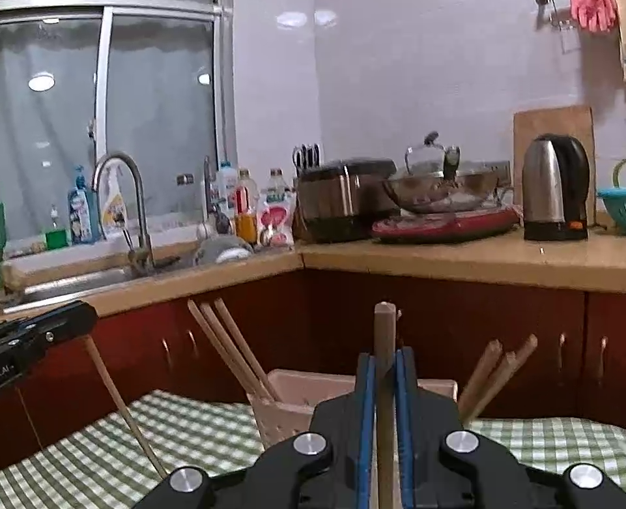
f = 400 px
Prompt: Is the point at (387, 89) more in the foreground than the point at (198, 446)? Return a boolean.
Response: false

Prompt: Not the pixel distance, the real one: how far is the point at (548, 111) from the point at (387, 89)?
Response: 68.0 cm

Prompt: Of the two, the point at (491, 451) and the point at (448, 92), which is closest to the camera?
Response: the point at (491, 451)

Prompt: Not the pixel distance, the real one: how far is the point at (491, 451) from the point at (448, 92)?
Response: 140.2 cm

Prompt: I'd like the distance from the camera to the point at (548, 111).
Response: 96.8 cm

